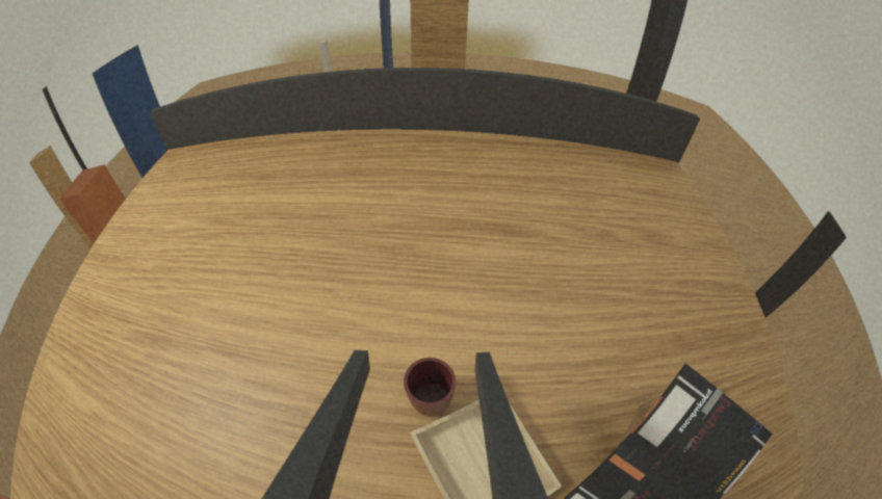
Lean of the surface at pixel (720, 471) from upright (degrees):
52
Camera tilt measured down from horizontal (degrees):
50
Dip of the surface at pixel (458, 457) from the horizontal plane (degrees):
0
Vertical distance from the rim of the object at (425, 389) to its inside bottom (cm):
6
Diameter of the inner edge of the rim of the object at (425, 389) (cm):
4
